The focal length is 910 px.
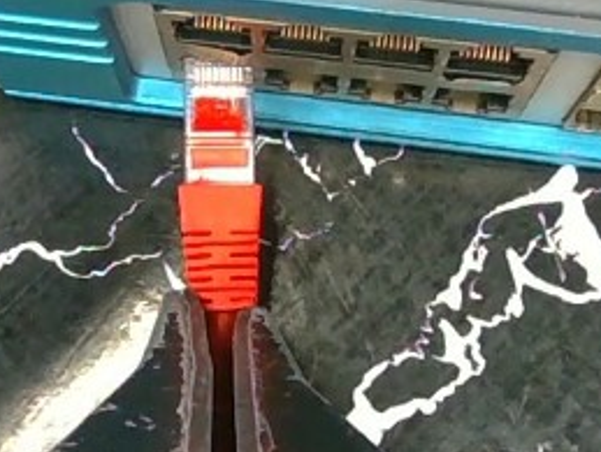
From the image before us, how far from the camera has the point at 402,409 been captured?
152 mm

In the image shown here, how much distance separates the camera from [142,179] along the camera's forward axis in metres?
0.16

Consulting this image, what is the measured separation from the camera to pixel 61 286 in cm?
15.6

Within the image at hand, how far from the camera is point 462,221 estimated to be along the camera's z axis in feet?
0.53

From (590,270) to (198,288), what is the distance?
67mm

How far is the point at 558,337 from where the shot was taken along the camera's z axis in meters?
0.15

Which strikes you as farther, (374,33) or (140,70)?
(140,70)

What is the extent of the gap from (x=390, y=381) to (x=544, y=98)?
5.2 centimetres

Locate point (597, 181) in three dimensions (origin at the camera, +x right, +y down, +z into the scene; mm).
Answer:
(52, -8, 163)

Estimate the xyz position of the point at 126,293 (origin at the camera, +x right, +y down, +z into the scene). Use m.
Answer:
(-0.030, 0.012, 0.156)

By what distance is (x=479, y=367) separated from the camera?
0.15 metres

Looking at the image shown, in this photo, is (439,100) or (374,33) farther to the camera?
(439,100)

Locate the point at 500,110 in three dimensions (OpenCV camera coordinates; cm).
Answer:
(3.3, -1.9, 15.3)

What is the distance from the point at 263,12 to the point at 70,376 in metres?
0.07

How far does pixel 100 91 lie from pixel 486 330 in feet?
0.25

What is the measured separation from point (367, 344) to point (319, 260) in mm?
16

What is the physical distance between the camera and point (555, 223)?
0.16 metres

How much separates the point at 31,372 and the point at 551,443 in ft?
0.28

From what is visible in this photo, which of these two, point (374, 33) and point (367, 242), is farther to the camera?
point (367, 242)

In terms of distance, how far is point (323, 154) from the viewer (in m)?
0.16

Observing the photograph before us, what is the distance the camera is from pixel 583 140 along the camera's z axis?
15.7 cm
